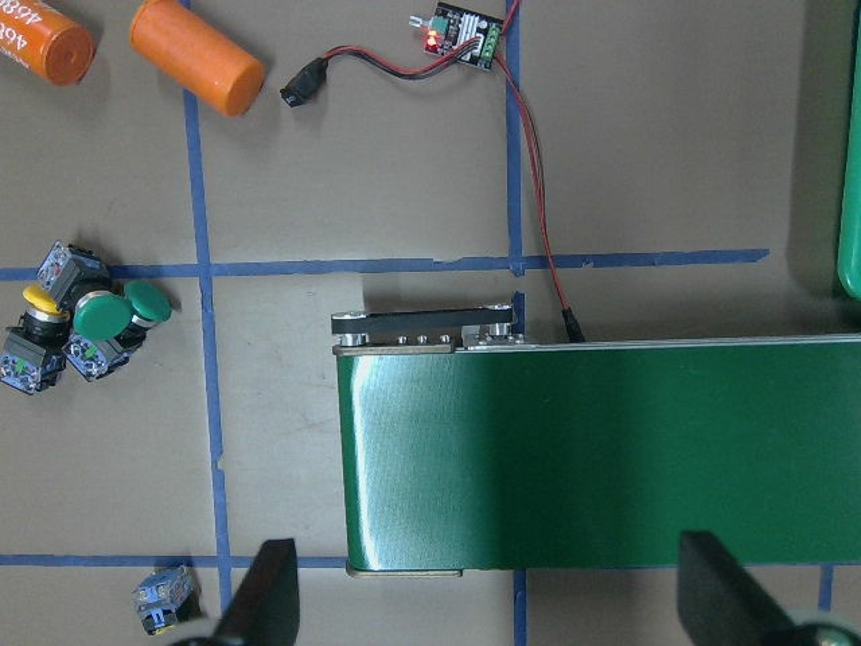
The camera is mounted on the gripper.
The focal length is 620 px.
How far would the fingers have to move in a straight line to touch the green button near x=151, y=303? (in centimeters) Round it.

38

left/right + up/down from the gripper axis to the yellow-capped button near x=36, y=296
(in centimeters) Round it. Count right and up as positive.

-30, 5

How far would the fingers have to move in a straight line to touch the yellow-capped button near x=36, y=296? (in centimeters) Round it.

43

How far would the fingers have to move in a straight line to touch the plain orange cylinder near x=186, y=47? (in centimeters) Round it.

40

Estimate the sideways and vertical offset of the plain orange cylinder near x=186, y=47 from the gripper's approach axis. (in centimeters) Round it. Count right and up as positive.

-18, 22

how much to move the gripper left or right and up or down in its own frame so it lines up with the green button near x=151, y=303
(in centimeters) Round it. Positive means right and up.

-22, 4

